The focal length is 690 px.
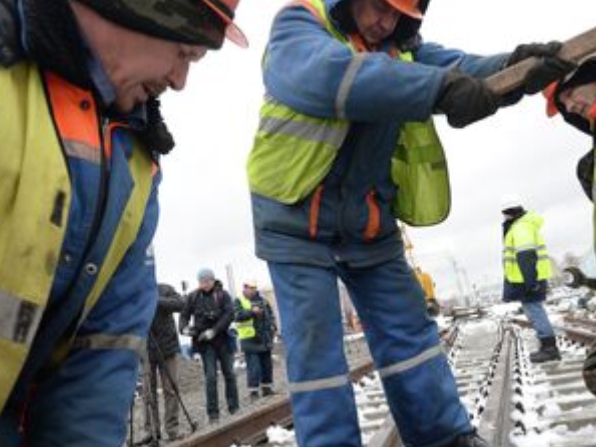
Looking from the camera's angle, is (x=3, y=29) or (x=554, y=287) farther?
(x=554, y=287)

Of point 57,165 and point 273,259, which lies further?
point 273,259

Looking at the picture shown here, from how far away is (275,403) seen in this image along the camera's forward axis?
5.90 m

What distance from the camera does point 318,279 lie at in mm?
2680

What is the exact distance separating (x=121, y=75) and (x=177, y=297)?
22.6ft

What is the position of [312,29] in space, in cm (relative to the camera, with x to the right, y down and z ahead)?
(6, -73, 260)

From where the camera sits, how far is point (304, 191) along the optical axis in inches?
104

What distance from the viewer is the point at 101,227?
149 cm

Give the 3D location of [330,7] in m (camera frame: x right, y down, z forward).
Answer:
(0.13, -0.86, 2.73)

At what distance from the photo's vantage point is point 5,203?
1.23m

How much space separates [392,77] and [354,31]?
52 cm

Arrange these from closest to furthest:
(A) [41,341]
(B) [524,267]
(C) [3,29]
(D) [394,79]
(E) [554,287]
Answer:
1. (C) [3,29]
2. (A) [41,341]
3. (D) [394,79]
4. (B) [524,267]
5. (E) [554,287]

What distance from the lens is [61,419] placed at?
1546 mm

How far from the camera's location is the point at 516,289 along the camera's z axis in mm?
8798

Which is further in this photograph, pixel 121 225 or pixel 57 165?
pixel 121 225

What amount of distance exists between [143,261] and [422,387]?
1486 mm

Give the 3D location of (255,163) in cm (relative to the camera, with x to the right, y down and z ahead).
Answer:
(-17, -24, 278)

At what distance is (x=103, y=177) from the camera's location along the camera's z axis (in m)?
1.48

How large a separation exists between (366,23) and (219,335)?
7.05m

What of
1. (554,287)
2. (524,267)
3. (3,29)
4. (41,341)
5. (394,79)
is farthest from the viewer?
(554,287)

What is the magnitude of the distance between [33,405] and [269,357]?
1027 centimetres

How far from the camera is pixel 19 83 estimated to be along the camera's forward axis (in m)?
1.32

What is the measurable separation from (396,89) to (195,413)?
8.89 meters
